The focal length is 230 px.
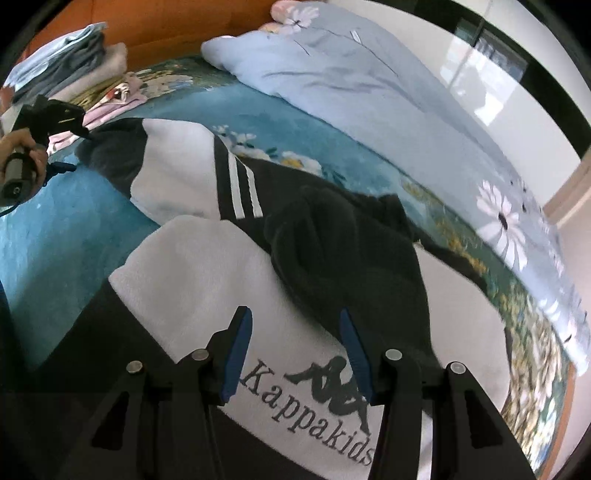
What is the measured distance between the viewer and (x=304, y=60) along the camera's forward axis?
1.305ft

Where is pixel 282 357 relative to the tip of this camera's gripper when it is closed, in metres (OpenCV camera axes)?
(-0.010, 0.040, 0.025)

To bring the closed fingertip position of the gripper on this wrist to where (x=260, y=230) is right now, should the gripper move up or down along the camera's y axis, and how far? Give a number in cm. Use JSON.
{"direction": "up", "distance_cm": 5.8}

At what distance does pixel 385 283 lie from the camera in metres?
0.184

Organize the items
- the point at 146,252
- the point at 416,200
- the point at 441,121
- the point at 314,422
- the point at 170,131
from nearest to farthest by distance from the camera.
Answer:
the point at 314,422 → the point at 146,252 → the point at 170,131 → the point at 416,200 → the point at 441,121

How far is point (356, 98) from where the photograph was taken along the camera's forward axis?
418 millimetres

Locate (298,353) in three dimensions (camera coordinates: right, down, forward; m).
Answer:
(0.003, 0.075, 0.158)

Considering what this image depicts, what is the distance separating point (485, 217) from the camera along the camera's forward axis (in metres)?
0.308

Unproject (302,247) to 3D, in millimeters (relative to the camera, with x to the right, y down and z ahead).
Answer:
(6, -5, 185)

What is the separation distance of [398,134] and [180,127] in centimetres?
39.9

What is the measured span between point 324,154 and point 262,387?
0.324 m

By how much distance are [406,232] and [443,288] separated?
0.078m

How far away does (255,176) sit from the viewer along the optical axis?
264mm

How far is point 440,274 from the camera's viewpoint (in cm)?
19.9

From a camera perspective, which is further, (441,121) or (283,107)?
(441,121)

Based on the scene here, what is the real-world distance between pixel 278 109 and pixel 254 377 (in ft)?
1.495

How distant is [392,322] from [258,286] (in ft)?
0.378

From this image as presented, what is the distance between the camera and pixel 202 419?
4.7cm

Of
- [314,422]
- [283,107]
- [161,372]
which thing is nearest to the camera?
[161,372]

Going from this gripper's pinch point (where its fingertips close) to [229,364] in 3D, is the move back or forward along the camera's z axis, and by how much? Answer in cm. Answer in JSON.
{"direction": "back", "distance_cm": 5.5}

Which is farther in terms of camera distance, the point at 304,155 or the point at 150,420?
the point at 304,155

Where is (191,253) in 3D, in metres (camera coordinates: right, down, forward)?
(-0.088, 0.000, 0.181)

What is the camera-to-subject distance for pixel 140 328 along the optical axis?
13.1 cm

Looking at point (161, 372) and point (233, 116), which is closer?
point (161, 372)

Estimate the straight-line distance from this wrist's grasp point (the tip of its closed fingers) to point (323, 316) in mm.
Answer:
43

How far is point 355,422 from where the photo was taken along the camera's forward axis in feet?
0.439

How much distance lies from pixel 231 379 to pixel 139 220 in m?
0.208
